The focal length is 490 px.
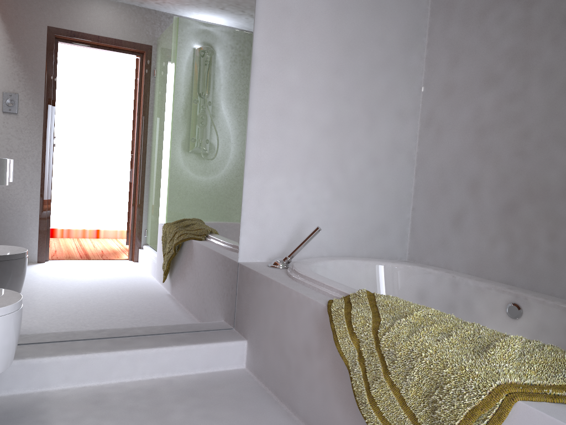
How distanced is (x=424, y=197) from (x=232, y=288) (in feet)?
3.88

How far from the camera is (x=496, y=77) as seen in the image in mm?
2322

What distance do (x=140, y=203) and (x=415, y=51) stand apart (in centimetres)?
171

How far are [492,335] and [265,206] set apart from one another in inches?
54.0

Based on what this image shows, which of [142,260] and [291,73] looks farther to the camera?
[291,73]

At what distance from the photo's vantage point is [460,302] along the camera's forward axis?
2.21 meters

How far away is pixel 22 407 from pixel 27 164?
894mm

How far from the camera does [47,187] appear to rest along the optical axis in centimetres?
194

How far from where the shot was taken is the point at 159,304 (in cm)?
219

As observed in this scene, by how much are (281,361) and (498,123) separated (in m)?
1.48

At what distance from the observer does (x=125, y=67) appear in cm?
203

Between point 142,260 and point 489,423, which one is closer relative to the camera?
point 489,423

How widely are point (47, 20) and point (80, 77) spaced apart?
0.24 metres

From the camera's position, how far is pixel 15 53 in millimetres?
1854

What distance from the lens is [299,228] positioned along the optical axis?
2.50 m

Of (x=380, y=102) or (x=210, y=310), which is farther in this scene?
(x=380, y=102)

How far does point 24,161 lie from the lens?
6.23ft

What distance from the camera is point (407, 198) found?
9.16 feet

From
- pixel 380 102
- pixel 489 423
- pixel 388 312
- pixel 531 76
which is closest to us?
pixel 489 423

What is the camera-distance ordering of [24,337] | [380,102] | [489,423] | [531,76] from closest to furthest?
[489,423]
[24,337]
[531,76]
[380,102]

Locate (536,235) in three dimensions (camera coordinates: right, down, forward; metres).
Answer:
(1.09, 0.10, 2.11)

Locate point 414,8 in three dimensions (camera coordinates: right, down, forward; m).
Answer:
(0.73, -1.12, 2.70)

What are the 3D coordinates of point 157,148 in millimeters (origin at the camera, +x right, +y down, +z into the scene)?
(-544, -276, 2121)
